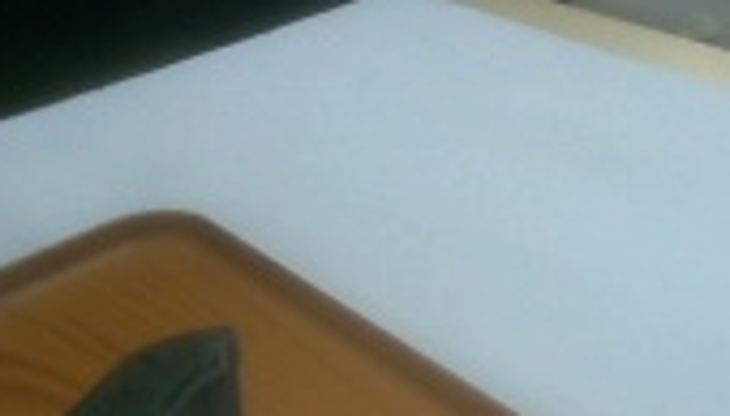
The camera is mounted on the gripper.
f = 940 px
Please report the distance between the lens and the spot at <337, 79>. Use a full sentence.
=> The range from the camera to the spot at <337, 79> is 575 mm.
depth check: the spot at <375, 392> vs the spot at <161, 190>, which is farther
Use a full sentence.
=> Looking at the spot at <375, 392> and the spot at <161, 190>, the one further back is the spot at <161, 190>.
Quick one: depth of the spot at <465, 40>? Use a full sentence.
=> Along the camera's viewing axis, the spot at <465, 40> is 614 mm out.
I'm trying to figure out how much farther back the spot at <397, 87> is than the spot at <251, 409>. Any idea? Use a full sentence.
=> The difference in camera distance, the spot at <397, 87> minus the spot at <251, 409>, is 234 mm.
